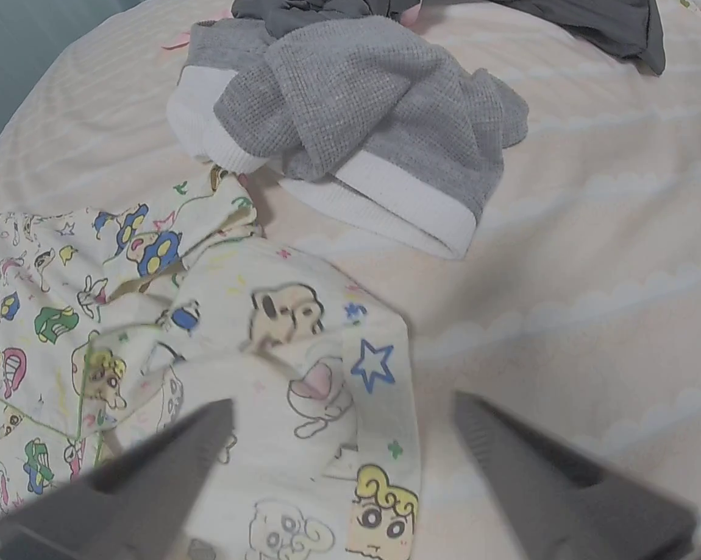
closer: the surface at [555, 42] or the surface at [288, 427] = The surface at [288, 427].
sensor-to-surface at [432, 198] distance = 0.176 m.
3D distance between the surface at [432, 198] and the surface at [56, 301] = 0.335 m.
